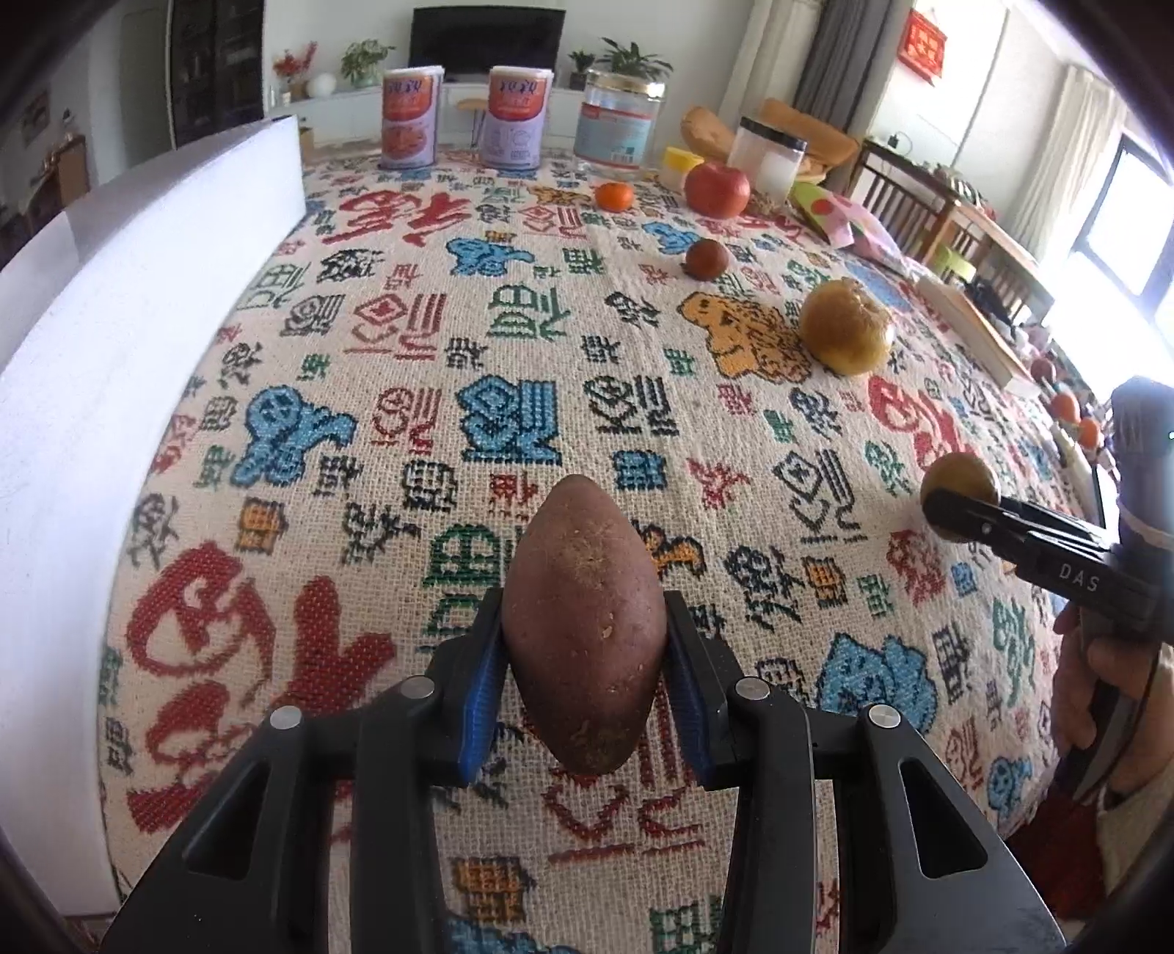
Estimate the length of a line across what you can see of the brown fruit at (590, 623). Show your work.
Physical size ~ 3.7 cm
Opposite edges: (507, 647), (664, 603)
Size in pixels = sqrt((664 - 507)**2 + (647 - 603)**2) = 163 px
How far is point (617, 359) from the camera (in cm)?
22.7
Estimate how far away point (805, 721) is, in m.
0.06
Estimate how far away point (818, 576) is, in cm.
17.3
